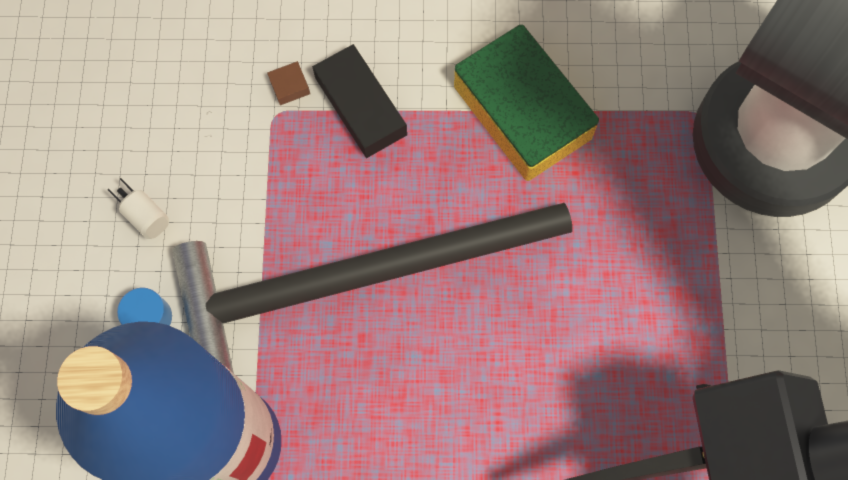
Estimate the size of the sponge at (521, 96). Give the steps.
Actual span ≈ 11.1 cm
Edges: (483, 47), (566, 155)
Span in pixels = sqrt((566 - 483)^2 + (155 - 47)^2) = 136 px
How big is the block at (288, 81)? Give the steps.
Actual span ≈ 2.9 cm
Edges: (283, 67), (295, 99)
Span in pixels = sqrt((295 - 283)^2 + (99 - 67)^2) = 34 px
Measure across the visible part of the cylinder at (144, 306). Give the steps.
Actual span ≈ 3.8 cm
Edges: (118, 306), (169, 307)
Span in pixels = sqrt((169 - 118)^2 + (307 - 306)^2) = 51 px
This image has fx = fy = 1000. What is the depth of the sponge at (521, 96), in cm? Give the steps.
Depth = focal length * actual span / span in pixels = 1000 * 11.1 / 136 = 81.6 cm
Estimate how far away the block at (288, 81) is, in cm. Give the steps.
Depth = focal length * actual span / span in pixels = 1000 * 2.9 / 34 = 85.3 cm
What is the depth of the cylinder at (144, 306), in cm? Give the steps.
Depth = focal length * actual span / span in pixels = 1000 * 3.8 / 51 = 74.5 cm
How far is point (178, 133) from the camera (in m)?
0.838
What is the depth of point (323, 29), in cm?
86.5
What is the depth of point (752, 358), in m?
0.778
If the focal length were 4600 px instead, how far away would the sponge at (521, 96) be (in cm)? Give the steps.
Depth = focal length * actual span / span in pixels = 4600 * 11.1 / 136 = 375.4 cm
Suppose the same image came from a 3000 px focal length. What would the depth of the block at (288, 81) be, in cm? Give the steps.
Depth = focal length * actual span / span in pixels = 3000 * 2.9 / 34 = 255.9 cm
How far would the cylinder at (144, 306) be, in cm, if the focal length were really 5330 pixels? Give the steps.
Depth = focal length * actual span / span in pixels = 5330 * 3.8 / 51 = 397.1 cm
